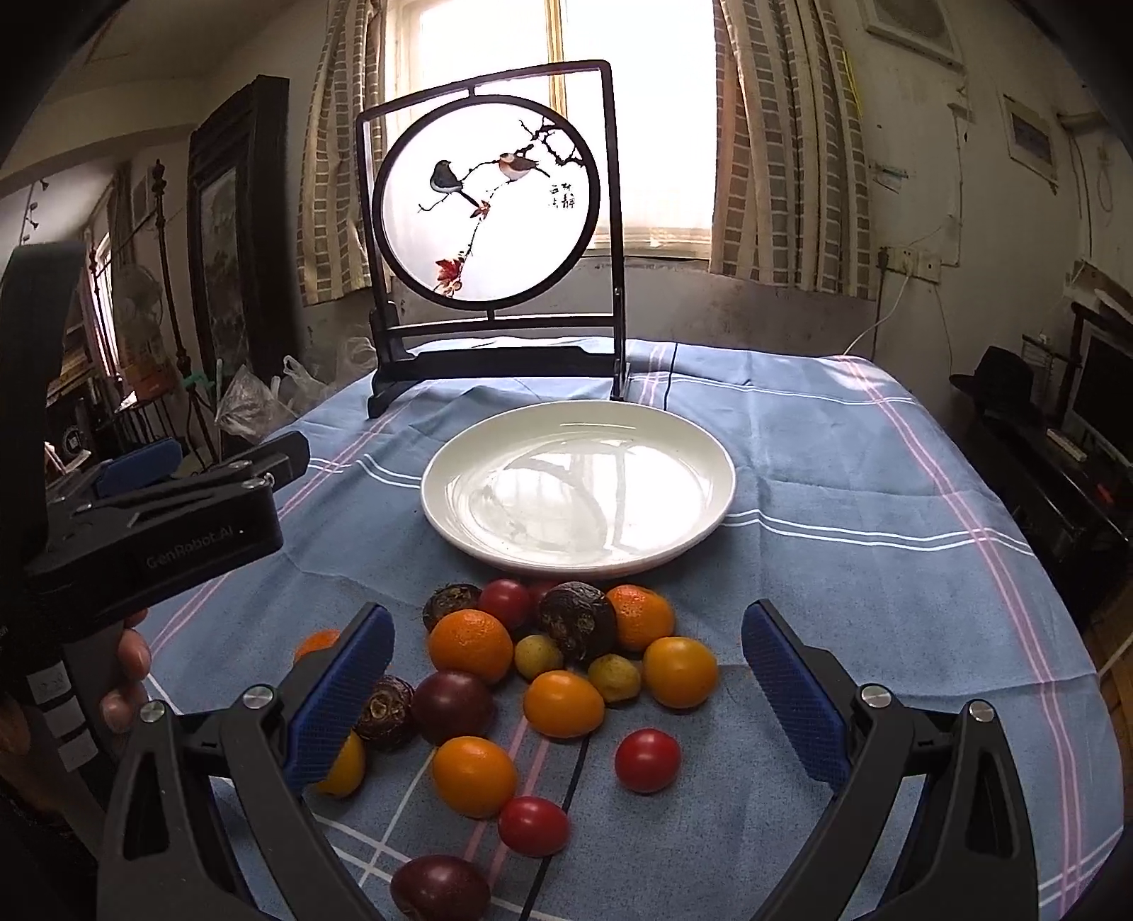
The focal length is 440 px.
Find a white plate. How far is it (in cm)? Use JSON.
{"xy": [572, 487], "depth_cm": 37.6}
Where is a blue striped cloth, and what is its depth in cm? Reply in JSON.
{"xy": [859, 523], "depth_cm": 31.2}
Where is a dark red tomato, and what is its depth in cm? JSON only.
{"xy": [646, 759], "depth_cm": 15.7}
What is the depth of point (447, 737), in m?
0.17
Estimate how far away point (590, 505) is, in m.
0.35
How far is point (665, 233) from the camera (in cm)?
103.8
